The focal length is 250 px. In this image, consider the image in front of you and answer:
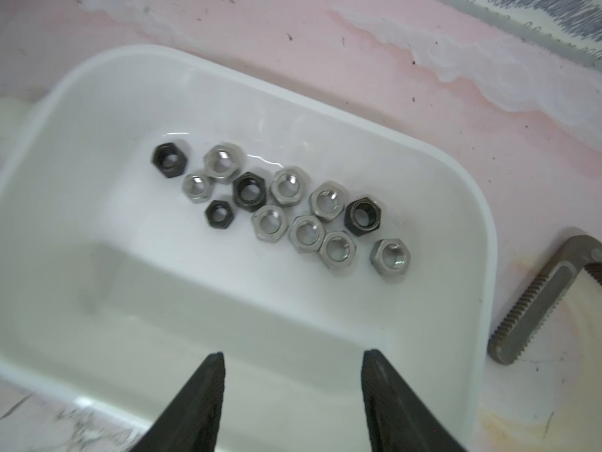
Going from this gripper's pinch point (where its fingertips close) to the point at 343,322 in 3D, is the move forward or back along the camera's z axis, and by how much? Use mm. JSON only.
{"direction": "forward", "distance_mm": 88}

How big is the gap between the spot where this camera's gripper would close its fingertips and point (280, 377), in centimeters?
9.0

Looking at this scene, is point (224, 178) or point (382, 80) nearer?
point (224, 178)

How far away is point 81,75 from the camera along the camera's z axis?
0.434 feet

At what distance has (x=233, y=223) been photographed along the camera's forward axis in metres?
0.188

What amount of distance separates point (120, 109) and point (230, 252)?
11.5 centimetres

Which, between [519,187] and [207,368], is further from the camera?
[519,187]

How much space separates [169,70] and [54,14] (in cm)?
17.0

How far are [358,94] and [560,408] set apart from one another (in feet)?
0.892

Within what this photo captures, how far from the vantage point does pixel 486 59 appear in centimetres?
25.0

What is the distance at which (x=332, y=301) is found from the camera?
0.186 m

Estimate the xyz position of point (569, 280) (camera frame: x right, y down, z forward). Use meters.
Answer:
(0.204, 0.038, 0.201)

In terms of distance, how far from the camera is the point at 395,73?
23.3 centimetres

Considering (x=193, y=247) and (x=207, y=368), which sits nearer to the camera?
(x=207, y=368)

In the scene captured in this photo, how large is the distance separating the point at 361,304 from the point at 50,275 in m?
0.200

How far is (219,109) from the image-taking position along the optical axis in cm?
17.0

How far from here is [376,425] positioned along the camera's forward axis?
8.5 cm

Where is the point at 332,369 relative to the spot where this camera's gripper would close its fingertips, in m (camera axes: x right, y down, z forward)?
(0.024, 0.043, 0.081)

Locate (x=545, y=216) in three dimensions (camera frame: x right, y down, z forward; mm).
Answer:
(206, -8, 222)

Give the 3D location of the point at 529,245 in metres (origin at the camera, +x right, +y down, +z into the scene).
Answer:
(0.186, 0.015, 0.215)

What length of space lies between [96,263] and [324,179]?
0.174 metres

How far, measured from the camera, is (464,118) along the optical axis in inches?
9.13

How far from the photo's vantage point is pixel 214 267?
181 millimetres

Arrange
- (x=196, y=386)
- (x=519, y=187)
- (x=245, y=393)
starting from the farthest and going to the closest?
(x=519, y=187)
(x=245, y=393)
(x=196, y=386)

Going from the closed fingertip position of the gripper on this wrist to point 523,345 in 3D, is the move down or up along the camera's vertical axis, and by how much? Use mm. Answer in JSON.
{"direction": "down", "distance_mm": 31}

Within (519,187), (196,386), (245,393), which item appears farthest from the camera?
(519,187)

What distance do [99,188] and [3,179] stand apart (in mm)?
52
